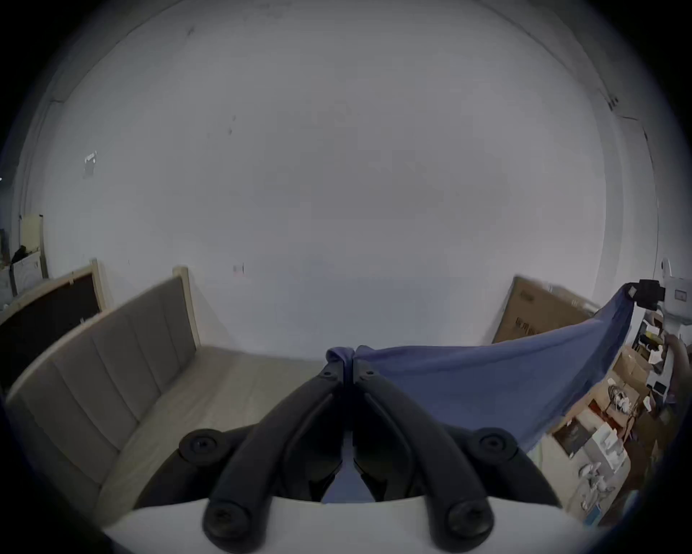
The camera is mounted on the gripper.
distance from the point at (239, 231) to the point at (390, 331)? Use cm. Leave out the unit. 73.3
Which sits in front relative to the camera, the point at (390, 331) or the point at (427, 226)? point at (427, 226)
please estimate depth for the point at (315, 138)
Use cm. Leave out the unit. 62.0
